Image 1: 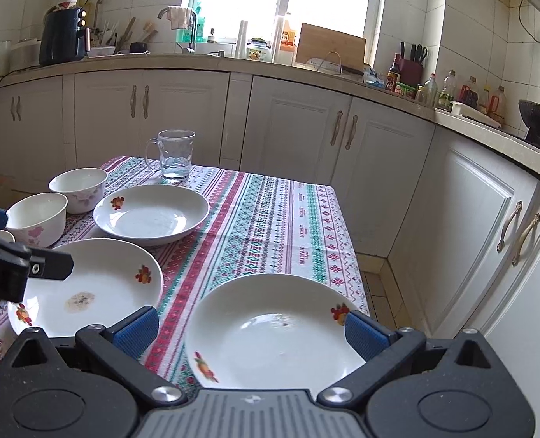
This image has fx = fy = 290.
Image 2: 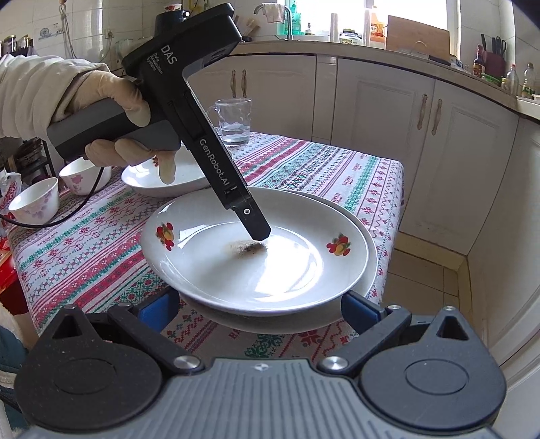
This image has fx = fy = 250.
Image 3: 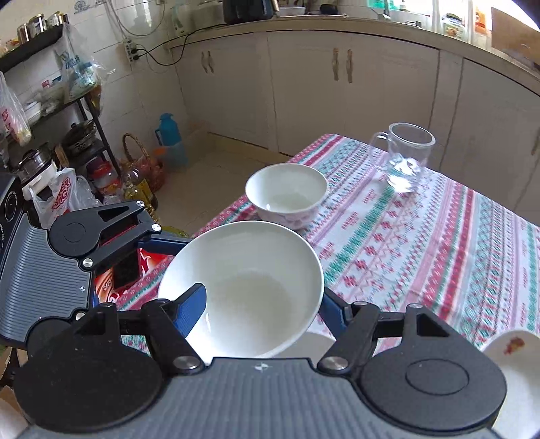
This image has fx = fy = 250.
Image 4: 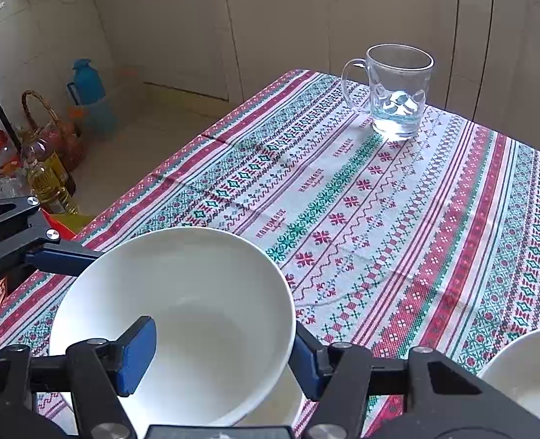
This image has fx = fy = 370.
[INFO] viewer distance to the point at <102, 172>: 53.3 inches
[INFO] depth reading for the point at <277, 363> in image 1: 9.7 inches
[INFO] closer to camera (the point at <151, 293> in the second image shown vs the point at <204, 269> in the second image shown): The point at <204, 269> in the second image shown
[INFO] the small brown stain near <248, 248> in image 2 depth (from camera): 7.6 inches
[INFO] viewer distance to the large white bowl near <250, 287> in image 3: 6.6 inches
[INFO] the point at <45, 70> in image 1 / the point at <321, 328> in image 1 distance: 60.5 inches
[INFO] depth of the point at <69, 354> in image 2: 1.9 inches
